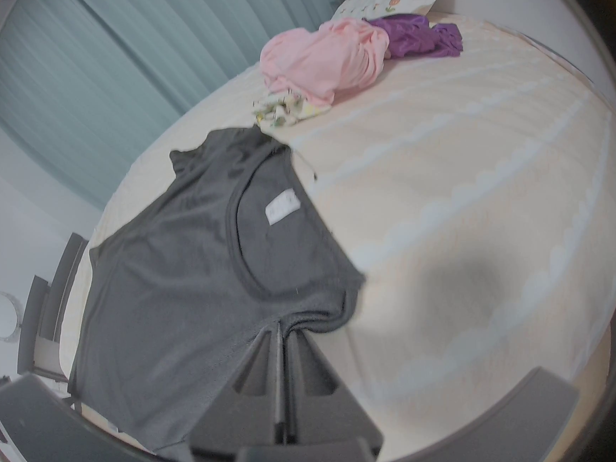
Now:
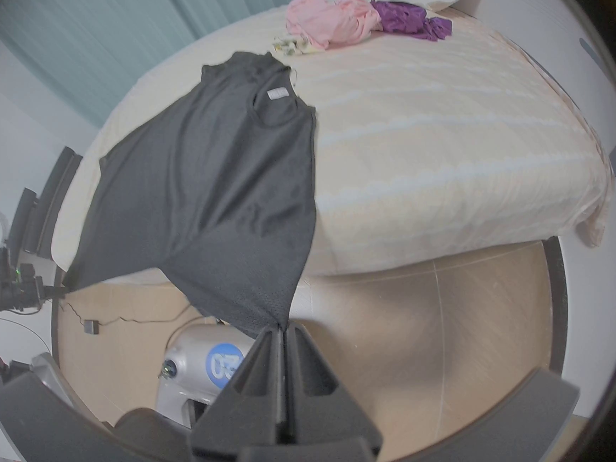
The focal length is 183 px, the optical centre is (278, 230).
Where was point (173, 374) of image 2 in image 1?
out of view
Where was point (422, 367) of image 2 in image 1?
out of view
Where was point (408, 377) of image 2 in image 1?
out of view
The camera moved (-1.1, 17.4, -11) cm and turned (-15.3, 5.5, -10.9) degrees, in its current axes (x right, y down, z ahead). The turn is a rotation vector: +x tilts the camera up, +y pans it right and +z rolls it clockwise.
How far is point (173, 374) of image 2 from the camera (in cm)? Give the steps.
Same point in image 1: out of view, so can't triangulate
Estimated depth ≈ 31.9 cm
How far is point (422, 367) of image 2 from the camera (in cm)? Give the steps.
Same point in image 1: out of view, so can't triangulate
Estimated depth ≈ 37.1 cm
